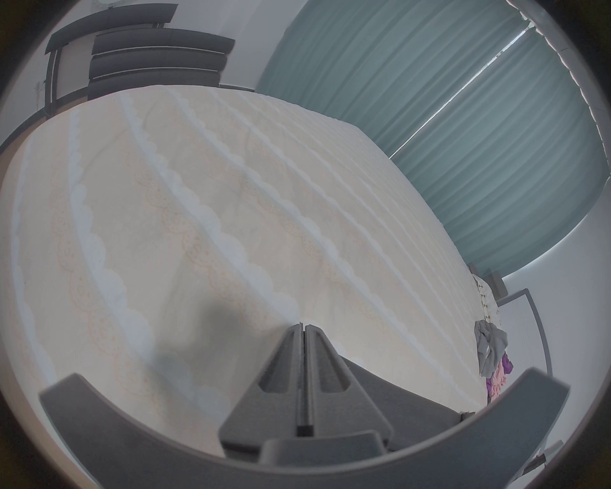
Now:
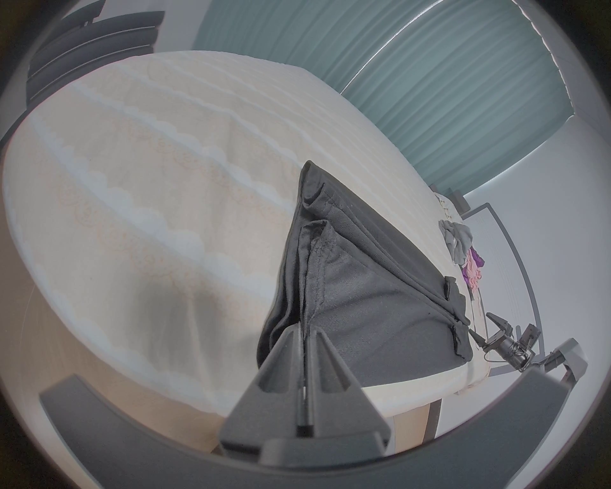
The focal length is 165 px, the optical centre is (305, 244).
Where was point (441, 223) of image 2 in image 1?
[477, 324]
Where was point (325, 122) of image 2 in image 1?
[368, 210]
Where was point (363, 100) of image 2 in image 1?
[412, 165]
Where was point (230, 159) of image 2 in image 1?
[166, 336]
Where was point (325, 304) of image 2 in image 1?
out of view
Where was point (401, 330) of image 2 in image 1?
out of view
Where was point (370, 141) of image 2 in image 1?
[418, 225]
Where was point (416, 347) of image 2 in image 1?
out of view
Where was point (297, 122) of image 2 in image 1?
[326, 217]
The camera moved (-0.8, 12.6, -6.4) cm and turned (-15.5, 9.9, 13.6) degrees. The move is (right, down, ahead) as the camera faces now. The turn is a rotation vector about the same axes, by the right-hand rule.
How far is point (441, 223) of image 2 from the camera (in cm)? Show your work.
In image 1: (477, 324)
Lens distortion: too large to triangulate
Depth by eye ≈ 64.2 cm
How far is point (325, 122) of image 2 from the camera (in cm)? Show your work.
In image 1: (368, 210)
Lens distortion: too large to triangulate
Depth by eye ≈ 32.1 cm
